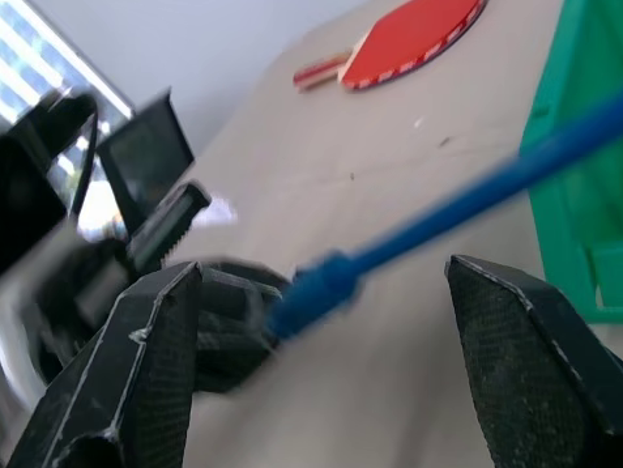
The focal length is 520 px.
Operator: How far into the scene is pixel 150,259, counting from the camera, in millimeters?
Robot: 178
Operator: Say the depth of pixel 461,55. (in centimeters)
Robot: 42.9
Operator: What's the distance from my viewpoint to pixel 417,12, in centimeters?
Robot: 53.2
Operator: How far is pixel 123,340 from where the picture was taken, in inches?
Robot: 2.6
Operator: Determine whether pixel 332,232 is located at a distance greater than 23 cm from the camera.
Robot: yes
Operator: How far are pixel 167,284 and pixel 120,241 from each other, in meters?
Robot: 0.109
